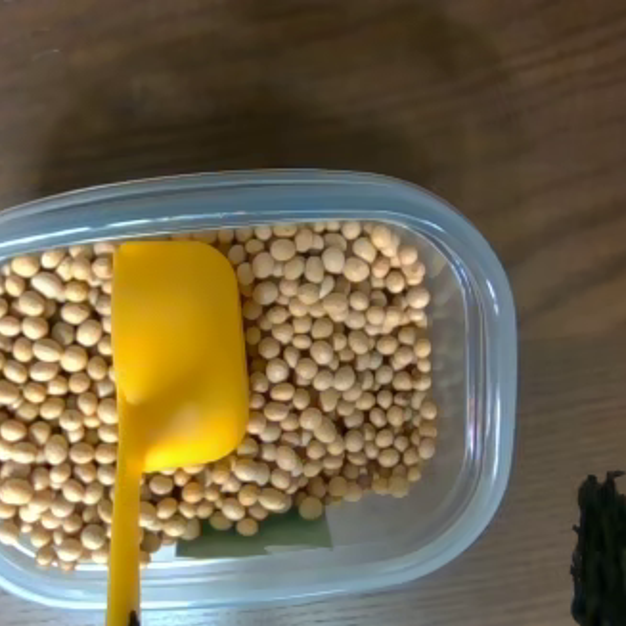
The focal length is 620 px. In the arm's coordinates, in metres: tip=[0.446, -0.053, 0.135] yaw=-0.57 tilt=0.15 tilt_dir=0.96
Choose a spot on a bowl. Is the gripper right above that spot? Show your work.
Bowl: pixel (395, 536)
Where the gripper would land: (242, 404)
Gap right in the image ≈ 0.046 m
Gap up in the image ≈ -0.046 m
Image right, in the arm's axes = (cos(yaw), sin(yaw)) = (cos(-0.57), sin(-0.57)) = (0.842, -0.540)
Image up, in the arm's axes = (-sin(yaw), cos(yaw)) = (0.540, 0.842)
Move = gap right × image right + gap up × image up = 0.046 × (0.842, -0.540) + (-0.046) × (0.540, 0.842) = (0.014, -0.064) m
Target = tip + move = (0.446, -0.053) + (0.014, -0.064) = (0.460, -0.117) m
Distance to move = √(0.014² + (-0.064)²) = 0.066 m
Lined up (within 0.02 m)? 0.066 ≥ 0.02, so no
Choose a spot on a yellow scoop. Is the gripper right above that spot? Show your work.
Yellow scoop: pixel (178, 341)
Where the gripper would land: (242, 404)
Gap right in the image ≈ -0.015 m
Gap up in the image ≈ 0.016 m
Image right, in the arm's axes = (cos(yaw), sin(yaw)) = (cos(-0.57), sin(-0.57)) = (0.842, -0.540)
Image up, in the arm's axes = (-sin(yaw), cos(yaw)) = (0.540, 0.842)
Move = gap right × image right + gap up × image up = -0.015 × (0.842, -0.540) + 0.016 × (0.540, 0.842) = (-0.004, 0.022) m
Target = tip + move = (0.446, -0.053) + (-0.004, 0.022) = (0.442, -0.031) m
Distance to move = √((-0.004)² + 0.022²) = 0.022 m
Lined up (within 0.02 m)? 0.022 ≥ 0.02, so no
